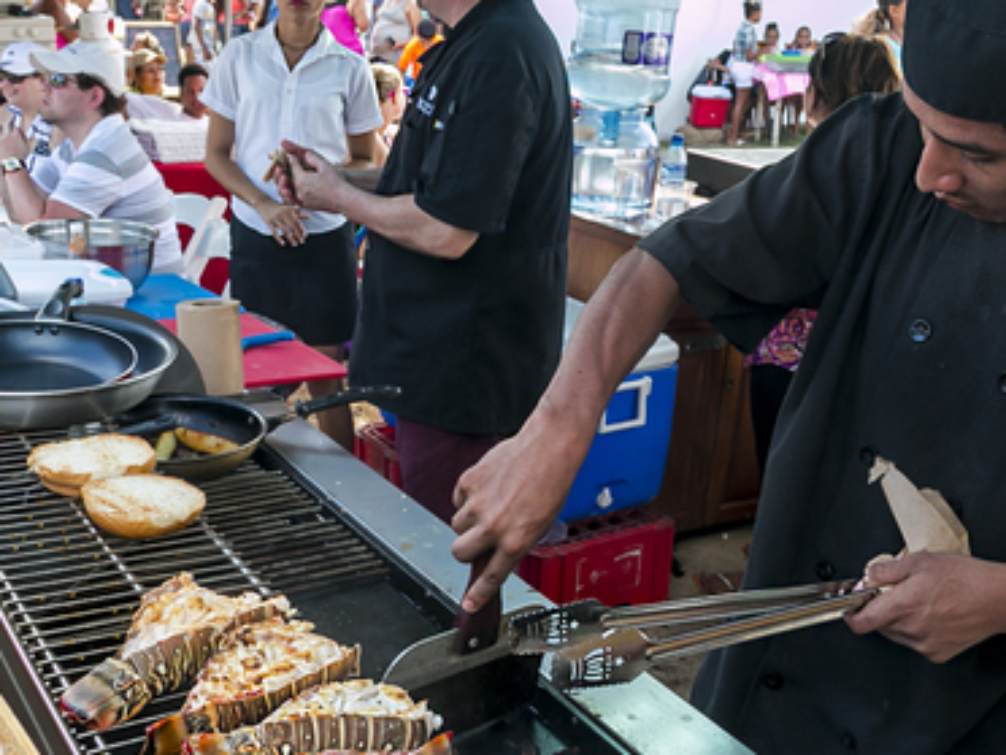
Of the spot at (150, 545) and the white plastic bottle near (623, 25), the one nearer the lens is the spot at (150, 545).
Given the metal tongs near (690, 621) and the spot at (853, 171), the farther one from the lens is the spot at (853, 171).
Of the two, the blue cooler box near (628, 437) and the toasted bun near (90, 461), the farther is the blue cooler box.
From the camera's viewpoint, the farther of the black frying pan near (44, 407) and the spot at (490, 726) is the black frying pan near (44, 407).
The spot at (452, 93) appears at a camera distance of 2.01 metres.
